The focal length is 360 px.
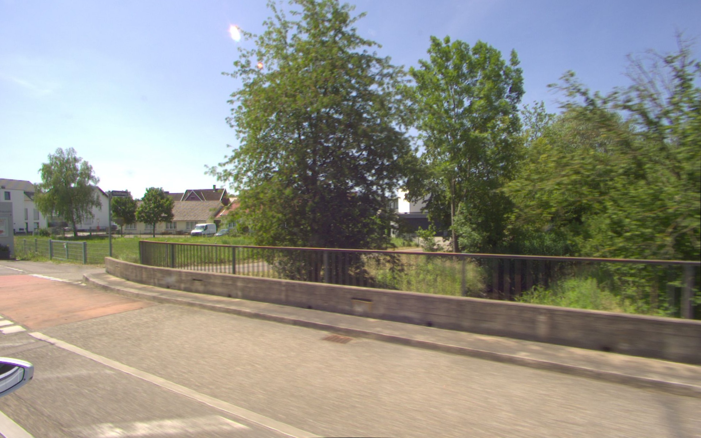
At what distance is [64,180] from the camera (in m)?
55.7

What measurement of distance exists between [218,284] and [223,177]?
4706 millimetres

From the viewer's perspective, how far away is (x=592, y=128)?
8242 millimetres

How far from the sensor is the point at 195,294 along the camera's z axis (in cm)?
729

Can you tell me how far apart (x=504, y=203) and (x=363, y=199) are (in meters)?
16.7

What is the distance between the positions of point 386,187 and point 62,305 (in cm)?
1008

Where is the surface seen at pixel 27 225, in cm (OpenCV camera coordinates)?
(-6606, 0, 7313)

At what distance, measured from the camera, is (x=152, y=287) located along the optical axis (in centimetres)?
810

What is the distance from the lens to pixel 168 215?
59770 millimetres

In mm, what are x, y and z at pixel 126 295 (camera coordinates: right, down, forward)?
(-4868, 1463, 7765)

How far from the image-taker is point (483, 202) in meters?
25.7

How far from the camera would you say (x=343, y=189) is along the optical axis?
1107cm

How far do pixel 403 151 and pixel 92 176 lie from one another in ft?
223

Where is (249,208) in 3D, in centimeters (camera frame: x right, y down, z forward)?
(-274, -44, 967)

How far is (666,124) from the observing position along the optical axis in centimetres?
696

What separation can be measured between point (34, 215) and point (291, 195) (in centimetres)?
9311

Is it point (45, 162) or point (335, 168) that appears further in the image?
point (45, 162)

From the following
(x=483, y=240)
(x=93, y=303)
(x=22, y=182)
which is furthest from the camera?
(x=22, y=182)

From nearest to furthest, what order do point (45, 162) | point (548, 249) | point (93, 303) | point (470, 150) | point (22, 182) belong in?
point (93, 303) → point (470, 150) → point (548, 249) → point (45, 162) → point (22, 182)

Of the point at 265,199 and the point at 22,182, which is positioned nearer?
the point at 265,199

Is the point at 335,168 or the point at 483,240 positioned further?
the point at 483,240

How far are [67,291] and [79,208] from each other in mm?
62387

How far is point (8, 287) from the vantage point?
9192mm
